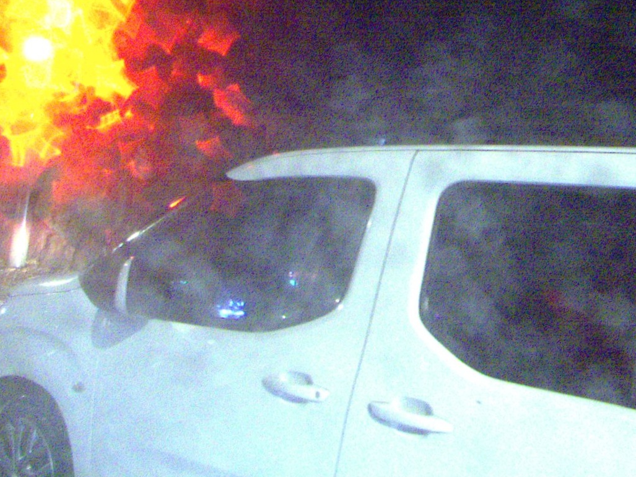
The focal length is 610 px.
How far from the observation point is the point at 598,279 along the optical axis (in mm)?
1421

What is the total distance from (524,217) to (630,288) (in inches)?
12.8

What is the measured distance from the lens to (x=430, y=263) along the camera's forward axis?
1.70 metres

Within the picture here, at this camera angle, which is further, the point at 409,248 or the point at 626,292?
the point at 409,248

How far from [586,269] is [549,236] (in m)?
0.14

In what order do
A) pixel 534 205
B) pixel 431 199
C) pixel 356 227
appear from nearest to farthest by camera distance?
pixel 534 205, pixel 431 199, pixel 356 227

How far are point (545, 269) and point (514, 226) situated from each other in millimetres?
157

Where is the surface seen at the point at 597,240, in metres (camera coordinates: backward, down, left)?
(-1.48, 0.00, -0.71)

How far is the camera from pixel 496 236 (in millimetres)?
1627

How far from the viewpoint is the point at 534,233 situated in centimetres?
158

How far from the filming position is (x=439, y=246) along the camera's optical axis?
1.69 m

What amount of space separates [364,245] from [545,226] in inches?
25.7

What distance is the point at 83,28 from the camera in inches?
351

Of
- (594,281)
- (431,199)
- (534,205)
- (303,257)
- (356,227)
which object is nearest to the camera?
(594,281)

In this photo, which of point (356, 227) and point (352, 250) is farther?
point (352, 250)

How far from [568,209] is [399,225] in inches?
19.6

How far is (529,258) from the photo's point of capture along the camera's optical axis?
155cm

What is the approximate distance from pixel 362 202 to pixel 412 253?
0.26 meters

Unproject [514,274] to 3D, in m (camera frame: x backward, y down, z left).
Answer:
(-1.56, 0.09, -0.52)

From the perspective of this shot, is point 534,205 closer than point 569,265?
No

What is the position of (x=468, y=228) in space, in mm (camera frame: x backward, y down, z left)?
(-1696, -28, -429)

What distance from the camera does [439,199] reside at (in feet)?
5.60

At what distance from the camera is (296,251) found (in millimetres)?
1998
